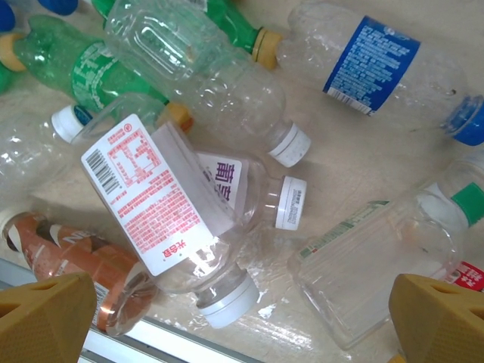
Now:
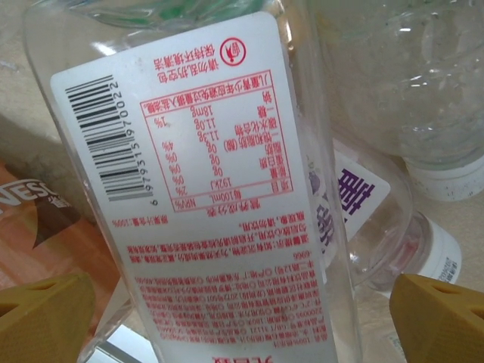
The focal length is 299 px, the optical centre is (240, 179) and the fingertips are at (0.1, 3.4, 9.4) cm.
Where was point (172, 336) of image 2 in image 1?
[145, 249]
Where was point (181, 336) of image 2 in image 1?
[147, 246]
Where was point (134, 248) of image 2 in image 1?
[119, 210]
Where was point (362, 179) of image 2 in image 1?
[227, 163]
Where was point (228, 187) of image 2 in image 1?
[140, 170]
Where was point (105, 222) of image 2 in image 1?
[105, 204]
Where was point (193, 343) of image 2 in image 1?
[153, 248]
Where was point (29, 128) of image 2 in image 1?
[84, 210]
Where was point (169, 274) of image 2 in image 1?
[133, 215]
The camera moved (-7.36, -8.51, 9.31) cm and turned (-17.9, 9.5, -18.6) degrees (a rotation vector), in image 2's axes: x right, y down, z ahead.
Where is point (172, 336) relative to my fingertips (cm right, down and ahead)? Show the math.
Match in image 1: (145, 249)
Lens distortion: small
Without the rotation = (145, 249) rotated by (17.9, -9.5, 18.6) degrees = (85, 113)
Disparity in y = 113 − 336 = -223 px
Pixels from centre = 113 − 179 = -66 px
Depth = (focal length × move down − pixels from centre × move ahead) / disparity = (299 × (-8.51) − (-66) × 9.31) / (-223) = (-2544.49 − (-614.46)) / (-223) = -1930.03 / (-223) = 8.7 cm
Right of the camera = (x − centre x) × depth / focal length = (172 − 240) × 8.7 / 299 = -2.0 cm
Down from the camera = (y − centre y) × depth / focal length = (336 − 179) × 8.7 / 299 = 4.6 cm
Offset = (right, down, depth) − fingertips = (-2.0, 4.6, 8.7) − (0.1, 3.4, 9.4) = (-2.1, 1.2, -0.7) cm
Between the fingers? maybe
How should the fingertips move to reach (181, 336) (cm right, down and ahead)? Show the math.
Match in image 1: (147, 246)
Lens distortion: small
Without the rotation = (147, 246) rotated by (17.9, -9.5, 18.6) degrees = (88, 110)
Disparity in y = 110 − 336 = -226 px
Pixels from centre = 110 − 179 = -69 px
Depth = (focal length × move down − pixels from centre × move ahead) / disparity = (299 × (-8.51) − (-69) × 9.31) / (-226) = (-2544.49 − (-642.39)) / (-226) = -1902.1 / (-226) = 8.4 cm
Right of the camera = (x − centre x) × depth / focal length = (181 − 240) × 8.4 / 299 = -1.7 cm
Down from the camera = (y − centre y) × depth / focal length = (336 − 179) × 8.4 / 299 = 4.4 cm
Offset = (right, down, depth) − fingertips = (-1.7, 4.4, 8.4) − (0.1, 3.4, 9.4) = (-1.8, 1.0, -1.0) cm
Between the fingers? yes
